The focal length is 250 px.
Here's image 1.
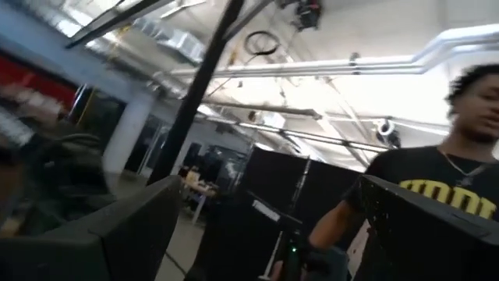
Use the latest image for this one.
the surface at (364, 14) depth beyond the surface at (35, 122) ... 7.3 feet
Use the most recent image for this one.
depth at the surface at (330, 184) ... 7.7 feet
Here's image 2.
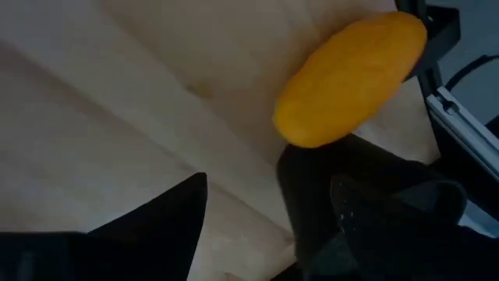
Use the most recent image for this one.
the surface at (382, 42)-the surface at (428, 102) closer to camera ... the surface at (382, 42)
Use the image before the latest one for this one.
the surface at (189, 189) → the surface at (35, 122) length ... 17.1 feet
